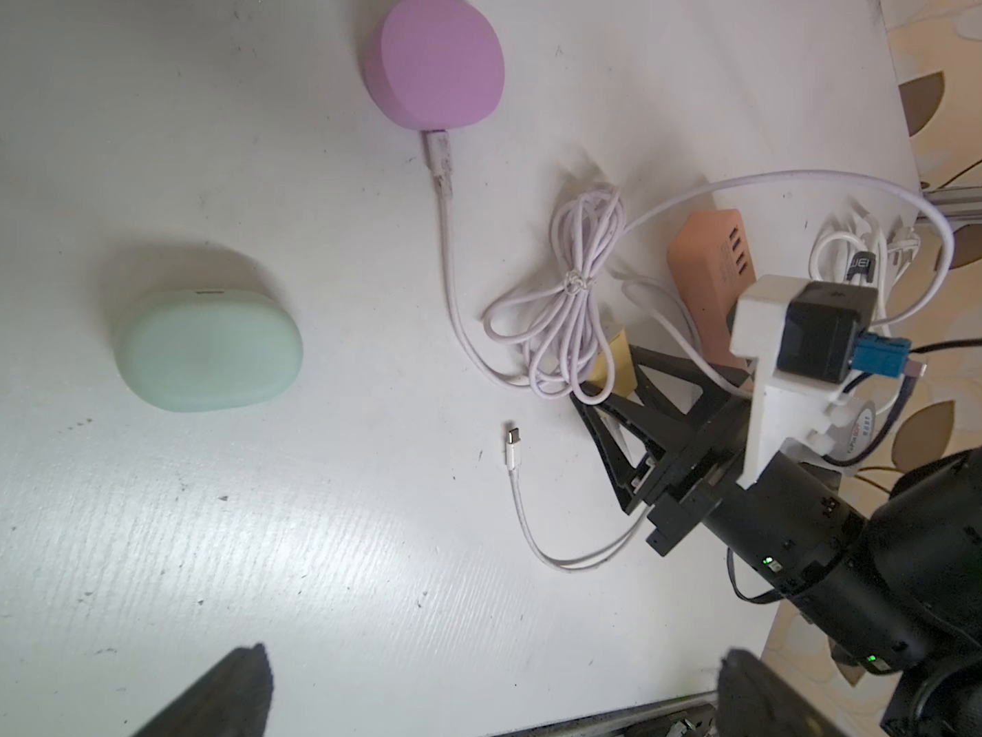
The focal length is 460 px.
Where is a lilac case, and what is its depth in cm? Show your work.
Location: (440, 71)
Endpoints: (362, 66), (504, 66)
Apparent span = 504 − 362 = 142 px
Real span ≈ 6.1 cm
Depth = focal length × real span ÷ apparent span = 460 × 6.1 ÷ 142 = 19.8 cm
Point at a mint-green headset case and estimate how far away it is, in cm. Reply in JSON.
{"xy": [208, 350], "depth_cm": 15.8}
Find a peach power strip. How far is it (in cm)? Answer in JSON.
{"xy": [709, 250], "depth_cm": 31.7}
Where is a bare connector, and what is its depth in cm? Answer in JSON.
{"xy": [513, 437], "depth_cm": 28.4}
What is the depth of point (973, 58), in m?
0.50
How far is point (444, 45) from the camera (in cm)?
18.6
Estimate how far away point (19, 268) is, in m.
0.14
